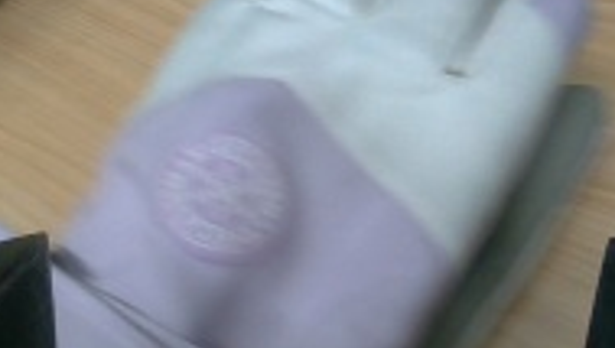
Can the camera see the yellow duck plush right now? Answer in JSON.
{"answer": false}
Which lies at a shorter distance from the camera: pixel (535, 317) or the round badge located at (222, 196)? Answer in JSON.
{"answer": "round badge located at (222, 196)"}
